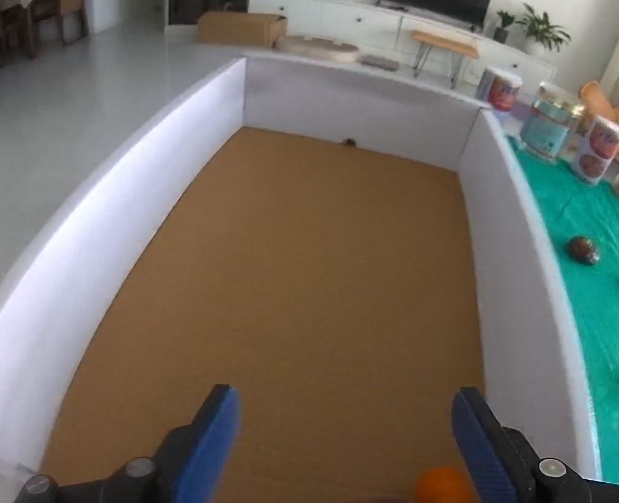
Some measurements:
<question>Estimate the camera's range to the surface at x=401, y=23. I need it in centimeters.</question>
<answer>The camera is 232.7 cm from the surface at x=401, y=23.</answer>
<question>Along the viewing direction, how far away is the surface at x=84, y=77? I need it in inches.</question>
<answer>83.7 in or so.</answer>
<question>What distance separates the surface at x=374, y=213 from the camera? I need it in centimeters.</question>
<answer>That's 35.6 cm.</answer>
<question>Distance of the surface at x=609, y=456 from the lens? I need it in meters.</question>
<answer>Maybe 0.197 m.</answer>
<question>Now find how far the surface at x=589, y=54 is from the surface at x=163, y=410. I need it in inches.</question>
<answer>approx 130.6 in</answer>
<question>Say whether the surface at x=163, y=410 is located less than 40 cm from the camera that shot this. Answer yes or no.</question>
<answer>Yes.</answer>
